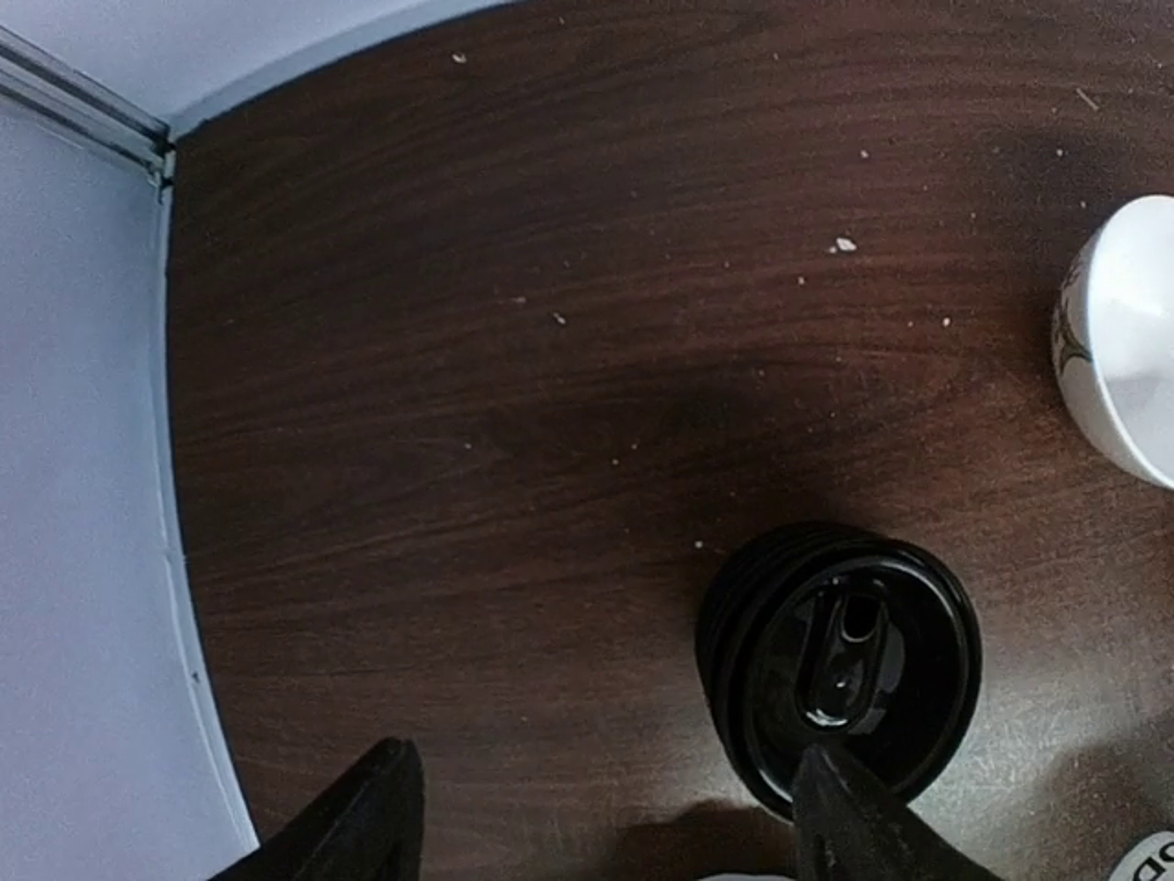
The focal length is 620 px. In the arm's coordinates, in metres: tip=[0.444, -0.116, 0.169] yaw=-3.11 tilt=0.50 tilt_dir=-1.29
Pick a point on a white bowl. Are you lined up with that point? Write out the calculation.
White bowl: pixel (1114, 311)
Where the gripper would land: (660, 608)
Gap right in the image ≈ 0.209 m
Gap up in the image ≈ 0.125 m
Image right, in the arm's axes = (cos(yaw), sin(yaw)) = (cos(-3.11), sin(-3.11)) = (-1.000, -0.032)
Image up, in the arm's axes = (-sin(yaw), cos(yaw)) = (0.032, -1.000)
Move = gap right * image right + gap up * image up = 0.209 * (-1.000, -0.032) + 0.125 * (0.032, -1.000) = (-0.205, -0.132) m
Target = tip + move = (0.444, -0.116) + (-0.205, -0.132) = (0.239, -0.248) m
Distance to move = sqrt((-0.205)^2 + (-0.132)^2) = 0.244 m
Lined up (within 0.02 m)? 0.244 >= 0.02, so no
